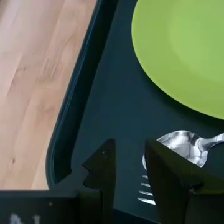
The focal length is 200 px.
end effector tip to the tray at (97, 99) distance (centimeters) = 16
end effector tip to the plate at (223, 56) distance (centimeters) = 18
